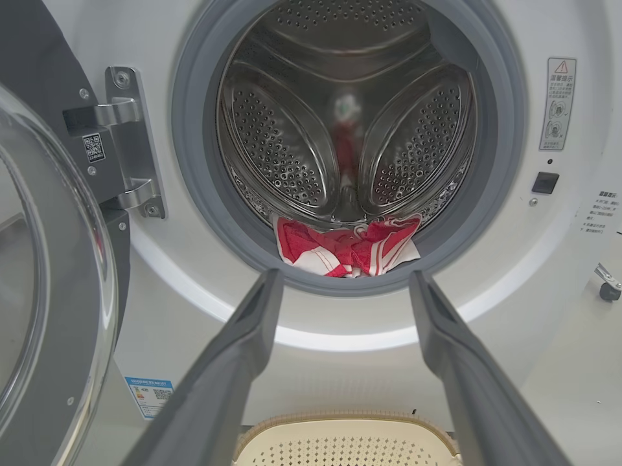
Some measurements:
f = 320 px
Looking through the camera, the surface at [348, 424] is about 0.401m away.
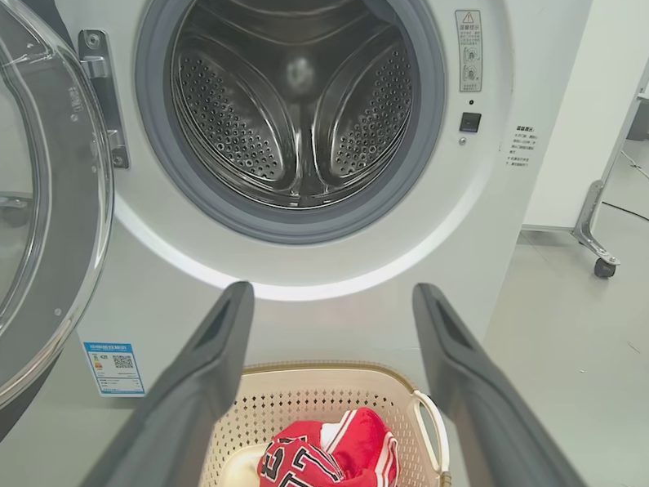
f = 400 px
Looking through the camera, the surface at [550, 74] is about 0.410m away.
